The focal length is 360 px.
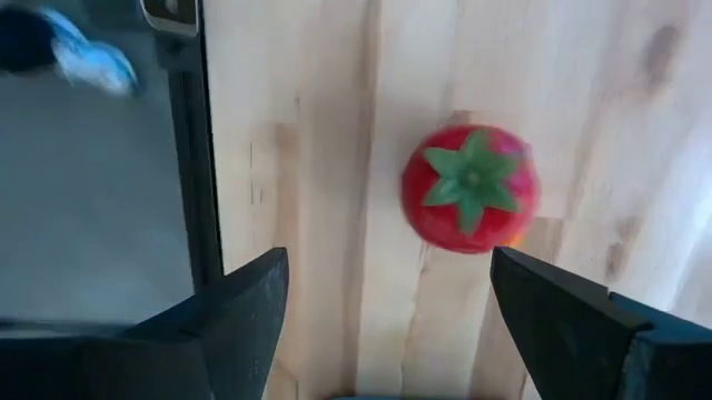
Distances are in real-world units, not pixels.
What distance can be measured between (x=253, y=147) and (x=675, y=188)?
0.264m

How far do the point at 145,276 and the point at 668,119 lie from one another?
34.7 cm

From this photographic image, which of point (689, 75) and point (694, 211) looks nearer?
point (689, 75)

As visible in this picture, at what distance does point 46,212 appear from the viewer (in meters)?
0.234

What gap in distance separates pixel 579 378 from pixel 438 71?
6.70 inches

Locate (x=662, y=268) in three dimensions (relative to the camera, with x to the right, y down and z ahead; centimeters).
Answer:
(20.5, 4.6, 24.4)

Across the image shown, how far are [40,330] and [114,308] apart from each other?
2.35 inches

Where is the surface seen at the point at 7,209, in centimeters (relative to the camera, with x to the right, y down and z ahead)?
(-23.1, 0.6, 23.3)

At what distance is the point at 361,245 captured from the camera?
23.8 centimetres

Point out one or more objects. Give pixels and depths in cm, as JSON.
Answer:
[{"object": "loose red tomato", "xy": [471, 190], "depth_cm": 15.9}]

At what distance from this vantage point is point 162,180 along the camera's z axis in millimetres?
224

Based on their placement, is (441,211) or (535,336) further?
(441,211)

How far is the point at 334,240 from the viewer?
0.777 feet

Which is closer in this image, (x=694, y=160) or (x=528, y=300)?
(x=528, y=300)

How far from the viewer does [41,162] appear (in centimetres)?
22.2

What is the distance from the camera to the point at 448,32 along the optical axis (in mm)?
196

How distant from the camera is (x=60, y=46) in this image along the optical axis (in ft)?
0.649

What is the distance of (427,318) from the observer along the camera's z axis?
257 mm
